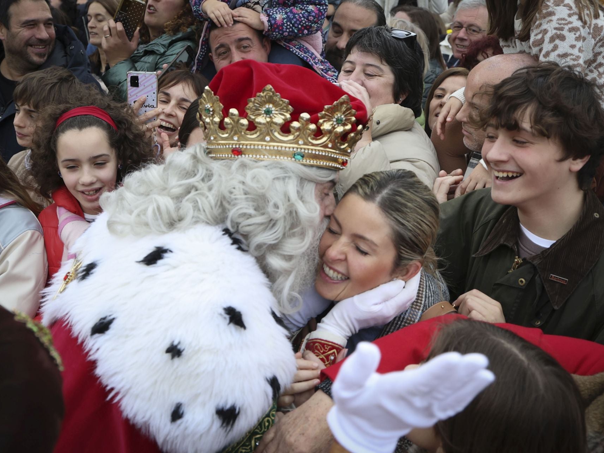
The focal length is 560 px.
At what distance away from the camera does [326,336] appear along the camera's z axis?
7.02 feet

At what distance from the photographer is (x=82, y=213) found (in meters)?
3.24

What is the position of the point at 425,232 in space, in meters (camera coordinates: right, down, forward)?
(0.49, 0.02, 2.24)

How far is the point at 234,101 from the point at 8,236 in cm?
173

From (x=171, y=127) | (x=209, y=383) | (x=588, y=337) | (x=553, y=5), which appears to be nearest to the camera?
(x=209, y=383)

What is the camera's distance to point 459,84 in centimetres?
416

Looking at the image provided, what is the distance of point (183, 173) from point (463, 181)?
6.23 ft

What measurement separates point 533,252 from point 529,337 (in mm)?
712

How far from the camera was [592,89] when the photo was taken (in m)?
2.53

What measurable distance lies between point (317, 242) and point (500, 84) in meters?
1.20

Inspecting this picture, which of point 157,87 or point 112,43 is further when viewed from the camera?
point 112,43

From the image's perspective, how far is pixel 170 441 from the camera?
152 cm

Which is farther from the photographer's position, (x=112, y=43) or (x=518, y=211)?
(x=112, y=43)

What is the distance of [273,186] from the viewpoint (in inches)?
74.6

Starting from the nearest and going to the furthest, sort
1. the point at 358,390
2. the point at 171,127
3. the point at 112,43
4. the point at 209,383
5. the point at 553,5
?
the point at 358,390
the point at 209,383
the point at 553,5
the point at 171,127
the point at 112,43

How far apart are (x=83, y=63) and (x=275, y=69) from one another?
11.3 ft

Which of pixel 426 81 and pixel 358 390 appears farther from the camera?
pixel 426 81

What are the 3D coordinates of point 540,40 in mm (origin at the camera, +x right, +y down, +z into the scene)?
(1321, -1028, 3118)

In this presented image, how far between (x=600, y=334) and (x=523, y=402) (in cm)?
120

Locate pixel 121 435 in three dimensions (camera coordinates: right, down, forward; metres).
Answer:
(-0.52, 0.60, 1.61)

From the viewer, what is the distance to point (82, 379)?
161 cm

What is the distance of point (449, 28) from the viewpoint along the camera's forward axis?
718cm

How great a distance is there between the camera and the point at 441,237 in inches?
116
